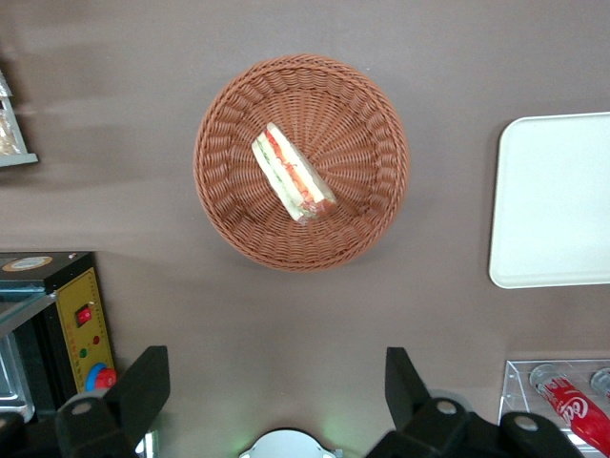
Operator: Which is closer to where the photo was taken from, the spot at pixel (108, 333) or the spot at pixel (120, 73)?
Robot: the spot at pixel (120, 73)
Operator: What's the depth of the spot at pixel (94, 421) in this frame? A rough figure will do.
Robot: approx. 4 inches
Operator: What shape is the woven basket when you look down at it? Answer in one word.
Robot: Round
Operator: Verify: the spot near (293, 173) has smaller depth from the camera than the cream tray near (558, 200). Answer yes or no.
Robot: yes
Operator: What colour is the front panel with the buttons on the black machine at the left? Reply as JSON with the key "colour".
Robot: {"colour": "yellow"}
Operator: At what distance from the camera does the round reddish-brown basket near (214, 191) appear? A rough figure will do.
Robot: approx. 21 inches
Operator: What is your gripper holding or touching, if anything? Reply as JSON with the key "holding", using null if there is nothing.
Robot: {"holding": null}
